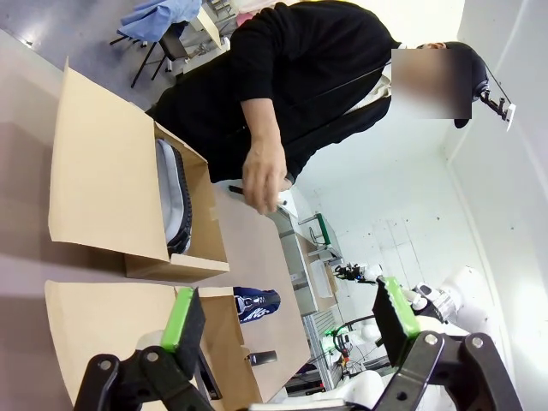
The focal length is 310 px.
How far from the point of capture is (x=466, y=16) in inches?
83.82

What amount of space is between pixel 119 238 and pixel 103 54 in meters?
2.023

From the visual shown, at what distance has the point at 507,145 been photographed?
2277 mm

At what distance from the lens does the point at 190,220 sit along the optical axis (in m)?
0.495

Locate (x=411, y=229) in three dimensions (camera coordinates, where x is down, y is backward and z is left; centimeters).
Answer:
(23.4, -343.2, -162.5)

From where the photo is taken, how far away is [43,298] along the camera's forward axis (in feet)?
0.897

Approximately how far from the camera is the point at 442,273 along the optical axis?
311.6cm

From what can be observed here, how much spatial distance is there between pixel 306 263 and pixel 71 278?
1925 mm

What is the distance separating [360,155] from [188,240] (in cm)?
334.3

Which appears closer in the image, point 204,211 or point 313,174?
point 204,211

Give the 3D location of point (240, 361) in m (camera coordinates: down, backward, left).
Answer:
(0.278, -0.522, 0.062)

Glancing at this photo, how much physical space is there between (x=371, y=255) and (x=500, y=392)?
364.6 cm

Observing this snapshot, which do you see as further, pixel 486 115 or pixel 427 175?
pixel 427 175

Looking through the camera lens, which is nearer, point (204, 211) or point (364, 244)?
point (204, 211)

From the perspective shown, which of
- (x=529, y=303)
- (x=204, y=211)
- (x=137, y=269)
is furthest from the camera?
(x=529, y=303)

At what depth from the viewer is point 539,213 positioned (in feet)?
6.521

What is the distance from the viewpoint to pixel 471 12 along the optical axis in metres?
2.023

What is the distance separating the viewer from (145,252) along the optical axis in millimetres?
359

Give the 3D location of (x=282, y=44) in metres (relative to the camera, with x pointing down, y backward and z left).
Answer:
(-0.351, -0.598, -0.018)

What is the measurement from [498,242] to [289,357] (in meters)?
2.952

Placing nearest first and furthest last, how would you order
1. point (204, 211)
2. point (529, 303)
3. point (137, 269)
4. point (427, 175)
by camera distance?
1. point (137, 269)
2. point (204, 211)
3. point (529, 303)
4. point (427, 175)

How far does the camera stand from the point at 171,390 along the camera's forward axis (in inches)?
3.03

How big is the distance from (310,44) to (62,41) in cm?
162.3
